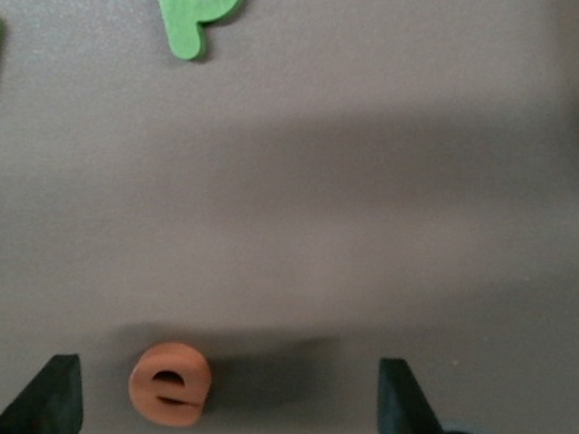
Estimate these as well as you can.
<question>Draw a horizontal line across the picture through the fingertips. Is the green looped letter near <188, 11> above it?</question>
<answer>Yes.</answer>
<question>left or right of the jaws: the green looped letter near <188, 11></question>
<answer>The answer is left.</answer>
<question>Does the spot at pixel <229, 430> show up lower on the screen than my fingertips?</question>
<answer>Yes.</answer>
